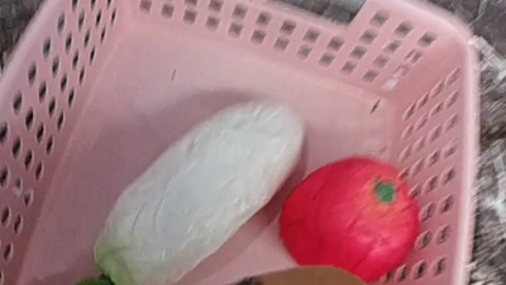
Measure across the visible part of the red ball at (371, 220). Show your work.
Physical span ≈ 6.5 cm
Edges: (287, 198), (419, 233)
Apparent span = √((419 − 287)² + (233 − 198)²) = 137 px
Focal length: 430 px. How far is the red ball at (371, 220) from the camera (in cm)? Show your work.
Depth = focal length × physical span ÷ apparent span = 430 × 6.5 ÷ 137 = 20.4 cm
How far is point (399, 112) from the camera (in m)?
0.275
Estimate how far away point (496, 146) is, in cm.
30.0
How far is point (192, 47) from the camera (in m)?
0.264
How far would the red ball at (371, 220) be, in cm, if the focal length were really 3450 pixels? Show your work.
Depth = focal length × physical span ÷ apparent span = 3450 × 6.5 ÷ 137 = 163.7 cm
